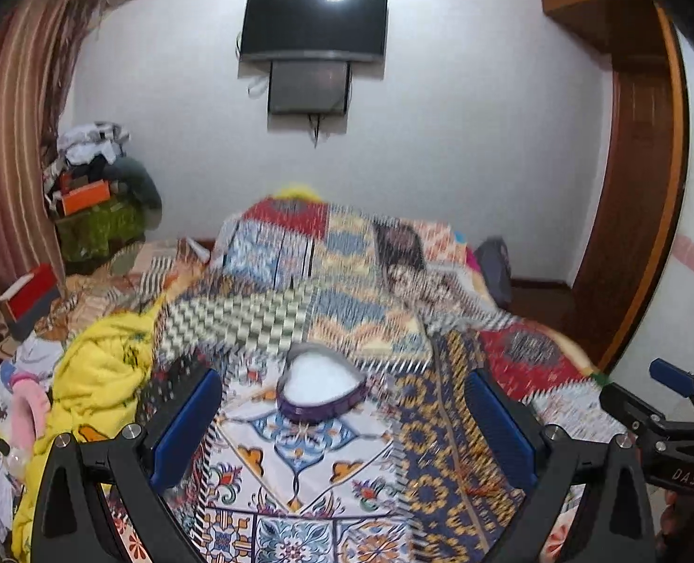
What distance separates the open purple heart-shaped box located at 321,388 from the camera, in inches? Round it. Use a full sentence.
In this image, the depth of the open purple heart-shaped box located at 321,388 is roughly 12 inches.
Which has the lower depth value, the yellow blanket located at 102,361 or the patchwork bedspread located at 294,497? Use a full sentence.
Out of the yellow blanket located at 102,361 and the patchwork bedspread located at 294,497, closest to the camera is the patchwork bedspread.
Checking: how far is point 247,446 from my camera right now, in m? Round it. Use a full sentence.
The estimated depth of point 247,446 from the camera is 0.24 metres.
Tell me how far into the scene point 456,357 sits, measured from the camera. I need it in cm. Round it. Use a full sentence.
In this image, the depth of point 456,357 is roughly 38 centimetres.
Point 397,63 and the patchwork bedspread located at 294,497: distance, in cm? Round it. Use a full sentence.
Measured point to point, point 397,63 and the patchwork bedspread located at 294,497 are 170 centimetres apart.
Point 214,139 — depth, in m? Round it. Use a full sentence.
Relative to the camera, point 214,139 sits at a depth of 1.33 metres.
